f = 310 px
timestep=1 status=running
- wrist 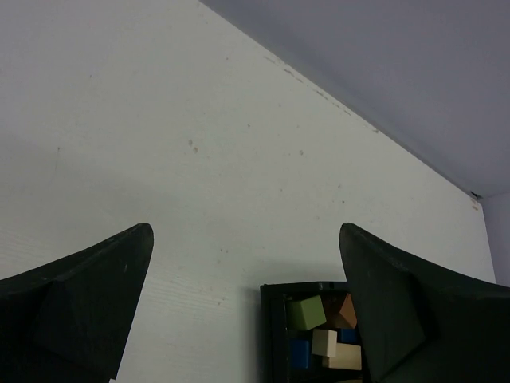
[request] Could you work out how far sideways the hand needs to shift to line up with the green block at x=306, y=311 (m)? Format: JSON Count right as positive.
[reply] {"right_m": 0.058}
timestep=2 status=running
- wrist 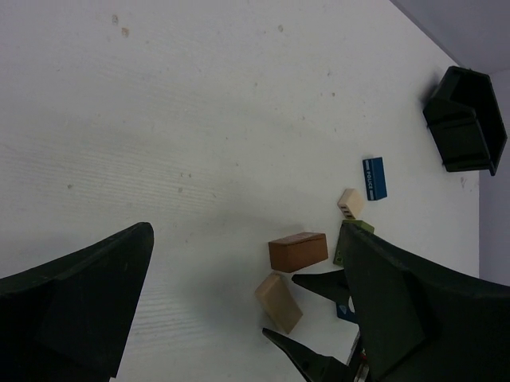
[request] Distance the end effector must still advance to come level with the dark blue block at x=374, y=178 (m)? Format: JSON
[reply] {"result_m": 0.228}
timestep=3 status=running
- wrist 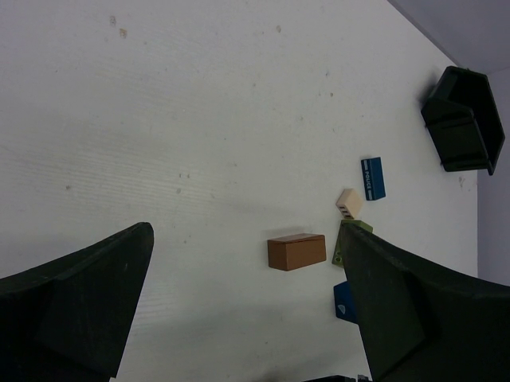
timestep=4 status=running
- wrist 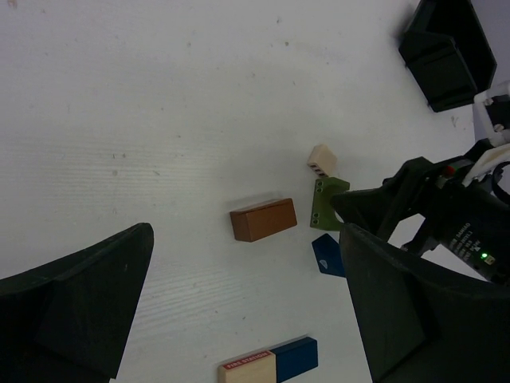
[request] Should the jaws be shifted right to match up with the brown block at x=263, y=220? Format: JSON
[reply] {"result": true}
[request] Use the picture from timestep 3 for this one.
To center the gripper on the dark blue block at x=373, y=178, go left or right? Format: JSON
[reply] {"result": "right"}
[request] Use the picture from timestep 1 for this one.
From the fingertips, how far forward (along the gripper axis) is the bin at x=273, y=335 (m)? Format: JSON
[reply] {"result_m": 0.027}
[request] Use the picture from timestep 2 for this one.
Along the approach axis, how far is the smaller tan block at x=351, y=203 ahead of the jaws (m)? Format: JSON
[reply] {"result_m": 0.179}
